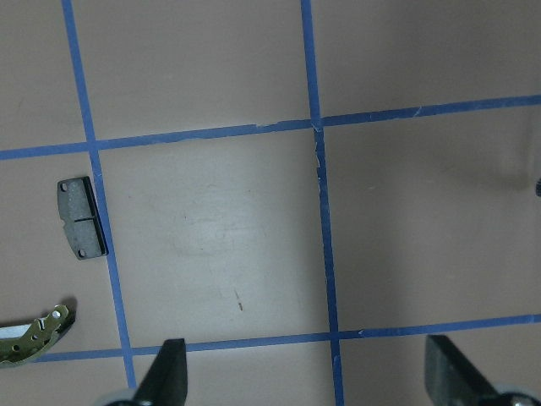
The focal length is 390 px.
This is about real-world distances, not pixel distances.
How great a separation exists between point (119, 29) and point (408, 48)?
294 mm

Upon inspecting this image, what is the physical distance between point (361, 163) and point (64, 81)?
32.3cm

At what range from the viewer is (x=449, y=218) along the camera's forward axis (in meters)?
0.421

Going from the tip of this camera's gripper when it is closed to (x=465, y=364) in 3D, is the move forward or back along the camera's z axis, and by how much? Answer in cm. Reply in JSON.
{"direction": "back", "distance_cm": 4.0}

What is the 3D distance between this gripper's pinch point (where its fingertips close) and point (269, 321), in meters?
0.297

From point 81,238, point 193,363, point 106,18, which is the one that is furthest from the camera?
point 193,363

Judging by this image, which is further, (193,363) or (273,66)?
(193,363)

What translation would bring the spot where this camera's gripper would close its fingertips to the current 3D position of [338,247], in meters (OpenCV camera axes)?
(0.060, -0.010, 0.270)

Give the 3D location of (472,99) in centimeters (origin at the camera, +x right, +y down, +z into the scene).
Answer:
(20.4, -10.7, 40.0)

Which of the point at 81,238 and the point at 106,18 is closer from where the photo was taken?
the point at 106,18

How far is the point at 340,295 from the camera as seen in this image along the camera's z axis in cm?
43.9

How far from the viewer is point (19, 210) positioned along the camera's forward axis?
43.3 cm

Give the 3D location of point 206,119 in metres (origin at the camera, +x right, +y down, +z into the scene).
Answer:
(-0.069, -0.089, 0.411)

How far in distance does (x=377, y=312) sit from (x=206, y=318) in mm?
194

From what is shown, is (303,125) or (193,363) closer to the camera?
(303,125)

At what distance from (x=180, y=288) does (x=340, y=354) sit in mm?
198

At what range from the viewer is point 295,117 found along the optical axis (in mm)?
408

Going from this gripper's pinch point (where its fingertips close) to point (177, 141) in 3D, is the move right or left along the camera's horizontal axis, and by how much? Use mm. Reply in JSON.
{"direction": "left", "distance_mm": 113}

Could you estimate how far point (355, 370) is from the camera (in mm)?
454

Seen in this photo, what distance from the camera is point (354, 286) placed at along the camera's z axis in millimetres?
437

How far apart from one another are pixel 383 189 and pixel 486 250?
0.435 ft

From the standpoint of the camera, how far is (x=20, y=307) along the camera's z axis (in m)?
0.452

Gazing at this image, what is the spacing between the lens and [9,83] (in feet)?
1.349

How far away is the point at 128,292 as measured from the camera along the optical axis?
1.462ft

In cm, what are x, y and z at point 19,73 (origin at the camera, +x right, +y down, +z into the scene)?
(-26.5, -13.8, 40.9)

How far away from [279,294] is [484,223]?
23.5cm

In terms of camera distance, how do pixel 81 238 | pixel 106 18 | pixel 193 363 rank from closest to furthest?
pixel 106 18 → pixel 81 238 → pixel 193 363
